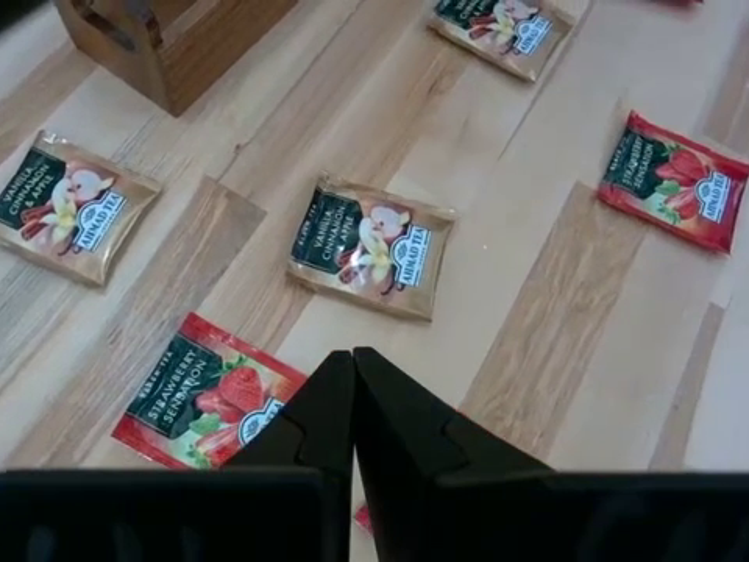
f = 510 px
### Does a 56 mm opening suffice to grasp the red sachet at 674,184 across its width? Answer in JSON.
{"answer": false}

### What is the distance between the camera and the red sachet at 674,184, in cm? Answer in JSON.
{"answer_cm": 28}

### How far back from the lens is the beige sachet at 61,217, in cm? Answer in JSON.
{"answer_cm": 25}

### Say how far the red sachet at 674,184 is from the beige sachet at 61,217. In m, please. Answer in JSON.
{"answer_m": 0.33}

